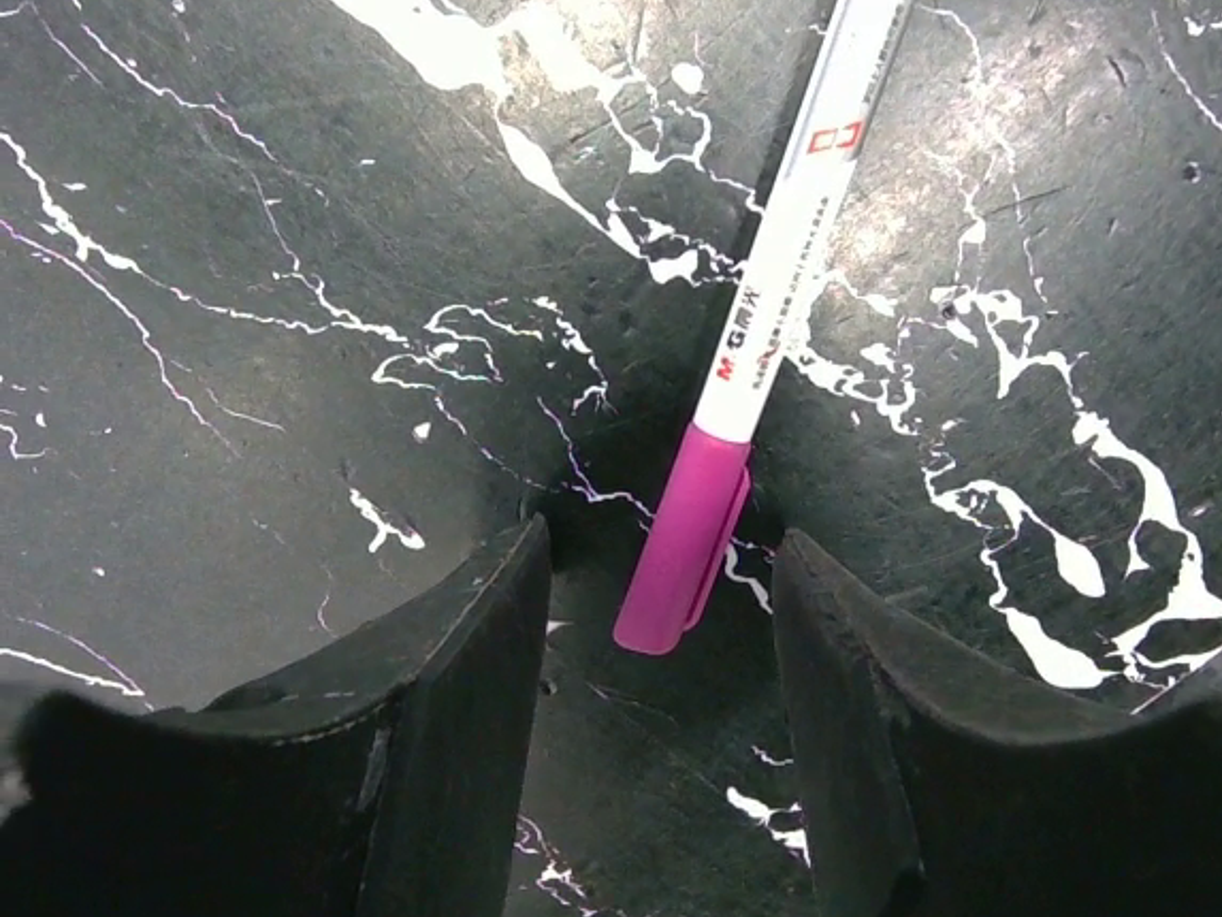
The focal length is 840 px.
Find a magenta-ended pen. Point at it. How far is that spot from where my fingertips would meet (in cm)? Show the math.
Where the fingertips would meet: at (656, 545), depth ≈ 14.9 cm
Magenta-ended pen: at (709, 480), depth ≈ 13.6 cm
Ahead = object depth - fingertip depth = 13.6 - 14.9 = -1.3 cm
Right of the fingertips ≈ 0.9 cm
Down from the fingertips ≈ -1.2 cm
Total distance = sqrt(ahead^2 + right^2 + down^2) = sqrt((-1.3)^2 + 0.9^2 + (-1.2)^2) = 2.0 cm
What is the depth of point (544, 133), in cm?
12.8
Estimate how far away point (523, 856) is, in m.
0.174
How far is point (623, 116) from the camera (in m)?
0.127
